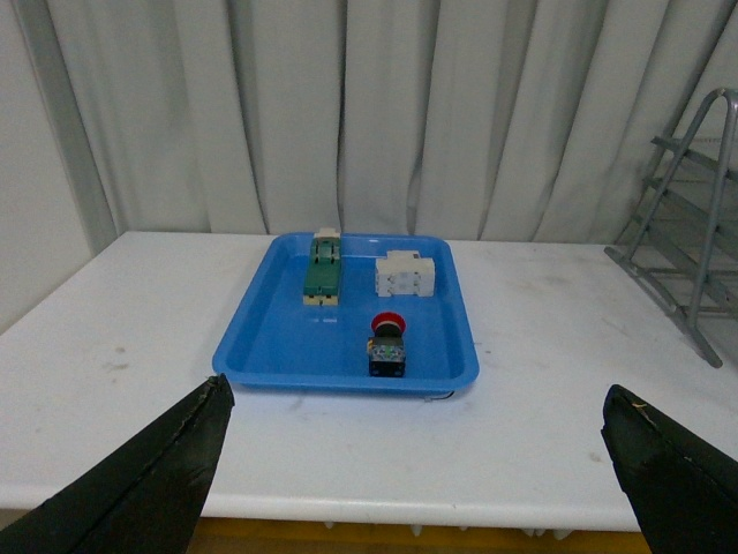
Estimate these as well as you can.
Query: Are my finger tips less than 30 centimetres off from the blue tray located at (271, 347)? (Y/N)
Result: N.
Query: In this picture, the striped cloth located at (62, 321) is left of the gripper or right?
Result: I can't find the striped cloth in this picture.
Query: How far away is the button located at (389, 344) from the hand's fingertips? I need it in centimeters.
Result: 37.3 centimetres.
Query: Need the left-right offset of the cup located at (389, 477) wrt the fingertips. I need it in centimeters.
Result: The camera can't see the cup from here.
